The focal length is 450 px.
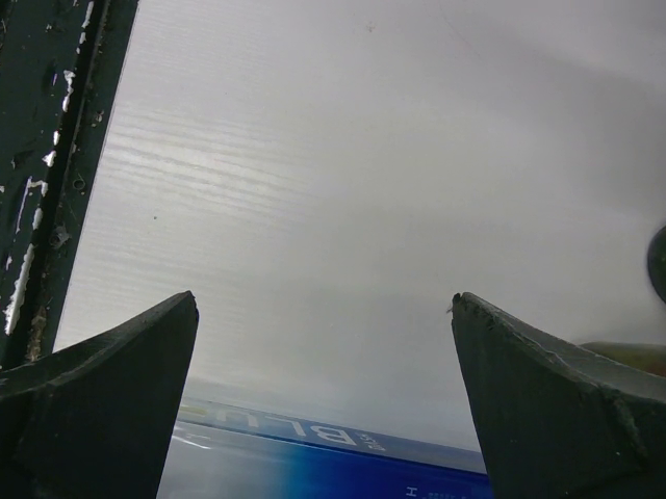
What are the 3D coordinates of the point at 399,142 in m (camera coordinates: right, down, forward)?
(0.042, -0.068, 0.289)

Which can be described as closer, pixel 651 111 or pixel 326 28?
pixel 326 28

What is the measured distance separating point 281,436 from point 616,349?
0.199 metres

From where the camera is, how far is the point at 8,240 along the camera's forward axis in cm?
23.3

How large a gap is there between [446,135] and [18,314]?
10.69 inches

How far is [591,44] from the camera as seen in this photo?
1.099ft

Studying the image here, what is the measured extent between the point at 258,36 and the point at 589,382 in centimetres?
27.2

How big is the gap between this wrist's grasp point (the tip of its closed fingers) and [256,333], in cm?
11.7

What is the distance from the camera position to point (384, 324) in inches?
10.68

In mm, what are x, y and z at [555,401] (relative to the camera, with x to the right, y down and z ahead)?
(41, 28, 83)

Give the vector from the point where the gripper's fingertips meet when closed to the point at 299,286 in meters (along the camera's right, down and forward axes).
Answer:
(-0.016, 0.004, 0.114)

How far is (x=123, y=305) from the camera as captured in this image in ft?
0.794

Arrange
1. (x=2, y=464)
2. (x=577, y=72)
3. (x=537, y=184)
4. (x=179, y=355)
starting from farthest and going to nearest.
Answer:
1. (x=577, y=72)
2. (x=537, y=184)
3. (x=179, y=355)
4. (x=2, y=464)

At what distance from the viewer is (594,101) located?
0.328 metres

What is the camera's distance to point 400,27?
302 millimetres

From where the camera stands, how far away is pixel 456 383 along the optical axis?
276 millimetres

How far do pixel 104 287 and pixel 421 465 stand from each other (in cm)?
18.7

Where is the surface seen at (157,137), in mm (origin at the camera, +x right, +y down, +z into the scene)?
(-101, -65, 258)

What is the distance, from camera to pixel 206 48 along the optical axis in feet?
0.892

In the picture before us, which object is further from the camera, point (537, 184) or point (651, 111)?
point (651, 111)

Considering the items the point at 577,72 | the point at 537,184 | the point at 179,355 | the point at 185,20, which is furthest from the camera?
the point at 577,72

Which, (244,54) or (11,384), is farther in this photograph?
(244,54)

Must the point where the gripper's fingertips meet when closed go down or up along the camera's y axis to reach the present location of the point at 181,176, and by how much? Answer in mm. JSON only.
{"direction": "up", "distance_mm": 60}

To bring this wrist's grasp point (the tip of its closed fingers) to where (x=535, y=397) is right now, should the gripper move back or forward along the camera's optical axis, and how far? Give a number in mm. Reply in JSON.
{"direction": "back", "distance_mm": 59}

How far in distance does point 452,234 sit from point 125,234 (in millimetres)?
196

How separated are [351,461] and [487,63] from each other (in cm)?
26.9

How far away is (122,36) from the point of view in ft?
0.863
